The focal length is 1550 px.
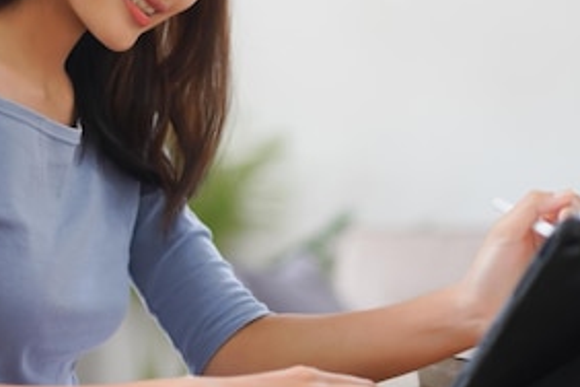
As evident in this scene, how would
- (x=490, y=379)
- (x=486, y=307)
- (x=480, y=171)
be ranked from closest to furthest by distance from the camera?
(x=490, y=379)
(x=486, y=307)
(x=480, y=171)

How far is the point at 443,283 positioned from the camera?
12.9 feet

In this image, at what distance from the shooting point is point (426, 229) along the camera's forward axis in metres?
4.28

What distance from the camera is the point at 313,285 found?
4322mm

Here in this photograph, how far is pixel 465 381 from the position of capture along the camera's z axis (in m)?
0.97

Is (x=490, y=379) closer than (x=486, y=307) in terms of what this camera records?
Yes

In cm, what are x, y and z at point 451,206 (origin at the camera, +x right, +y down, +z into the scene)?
(50, 4, 488)

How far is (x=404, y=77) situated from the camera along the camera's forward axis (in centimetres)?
494

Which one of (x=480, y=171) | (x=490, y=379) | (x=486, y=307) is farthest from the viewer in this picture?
(x=480, y=171)

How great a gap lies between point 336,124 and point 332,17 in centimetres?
35

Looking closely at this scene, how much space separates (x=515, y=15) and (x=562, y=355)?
150 inches

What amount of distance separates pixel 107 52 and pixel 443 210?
332cm

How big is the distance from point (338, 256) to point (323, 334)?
10.0 ft

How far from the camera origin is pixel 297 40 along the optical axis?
513cm

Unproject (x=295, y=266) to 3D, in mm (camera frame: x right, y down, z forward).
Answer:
(14, 205, 4383)

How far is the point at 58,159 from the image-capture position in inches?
59.0

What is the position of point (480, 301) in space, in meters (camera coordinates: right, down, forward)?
(0.17, 0.10, 1.42)

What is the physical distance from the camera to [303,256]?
464 centimetres

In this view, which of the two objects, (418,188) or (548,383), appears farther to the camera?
(418,188)

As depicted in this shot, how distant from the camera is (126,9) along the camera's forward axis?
1.47 m

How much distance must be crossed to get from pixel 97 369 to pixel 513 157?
163 cm

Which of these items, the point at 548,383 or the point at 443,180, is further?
the point at 443,180

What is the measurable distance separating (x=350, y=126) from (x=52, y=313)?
365 cm
